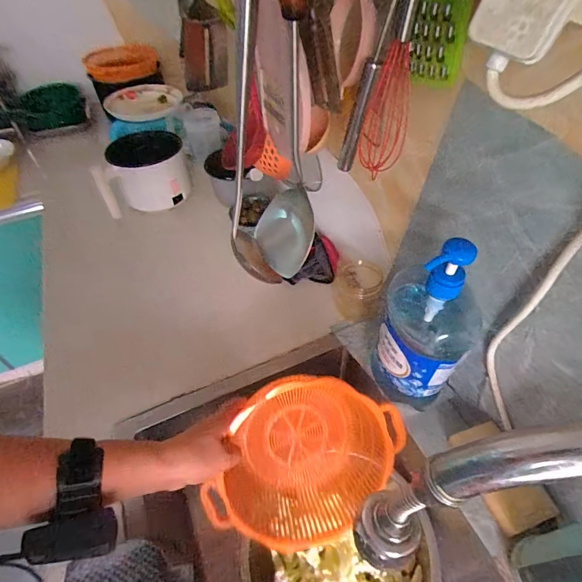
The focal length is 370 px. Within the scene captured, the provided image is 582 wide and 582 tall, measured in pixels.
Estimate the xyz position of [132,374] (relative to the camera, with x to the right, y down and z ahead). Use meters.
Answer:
(-0.580, 0.306, 1.342)

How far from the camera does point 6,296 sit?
1158 mm

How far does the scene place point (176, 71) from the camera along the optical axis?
1265 millimetres

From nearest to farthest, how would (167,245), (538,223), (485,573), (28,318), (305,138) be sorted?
1. (538,223)
2. (305,138)
3. (485,573)
4. (167,245)
5. (28,318)

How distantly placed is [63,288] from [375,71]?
1204 mm

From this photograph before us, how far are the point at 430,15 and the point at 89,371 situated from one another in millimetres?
1429

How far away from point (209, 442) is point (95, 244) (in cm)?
91.8

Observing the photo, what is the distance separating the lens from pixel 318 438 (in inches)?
21.32

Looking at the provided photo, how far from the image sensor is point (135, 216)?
102.3 cm

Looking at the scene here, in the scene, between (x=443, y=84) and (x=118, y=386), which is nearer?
(x=443, y=84)

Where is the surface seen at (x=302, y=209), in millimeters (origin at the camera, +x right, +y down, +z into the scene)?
(12, -86, 385)

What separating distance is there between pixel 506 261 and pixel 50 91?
1278 mm

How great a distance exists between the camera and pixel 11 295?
3.812 feet

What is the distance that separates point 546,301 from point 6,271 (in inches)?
52.70

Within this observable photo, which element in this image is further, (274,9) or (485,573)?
(485,573)

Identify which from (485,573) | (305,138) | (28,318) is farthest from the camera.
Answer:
(28,318)

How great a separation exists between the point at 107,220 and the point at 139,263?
161 mm

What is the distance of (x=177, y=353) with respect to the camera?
129.3cm

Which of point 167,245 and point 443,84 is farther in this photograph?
point 167,245

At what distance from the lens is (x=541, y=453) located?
0.147 metres

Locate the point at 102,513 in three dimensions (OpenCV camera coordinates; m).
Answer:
(-0.169, 0.199, 0.328)

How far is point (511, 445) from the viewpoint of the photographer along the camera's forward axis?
6.08 inches

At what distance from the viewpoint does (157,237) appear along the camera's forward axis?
1.061 metres
